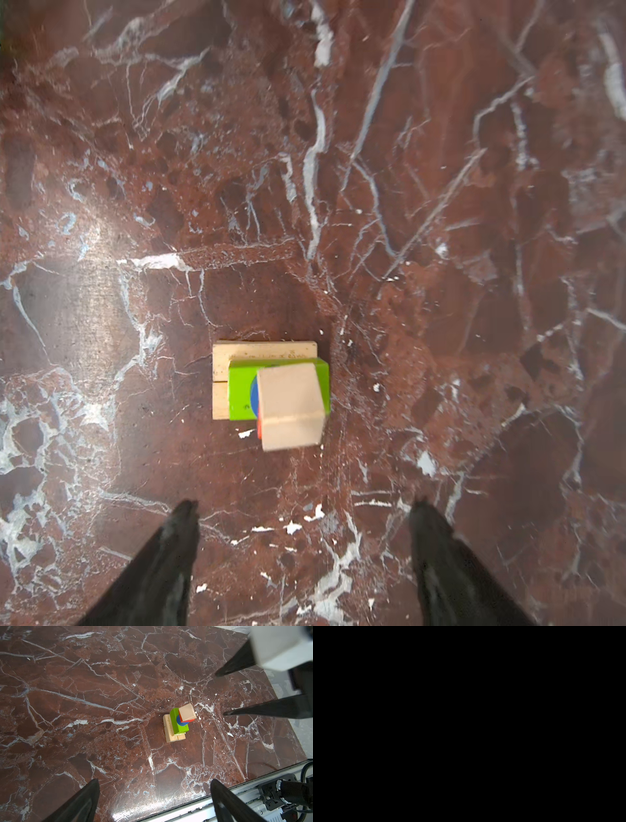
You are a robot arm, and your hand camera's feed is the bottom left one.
1. Advance the TCP 0.4 metres along its approach direction: would it remain short of the red cube at (190, 721)?
no
2. left or right for the red cube at (190, 721)
right
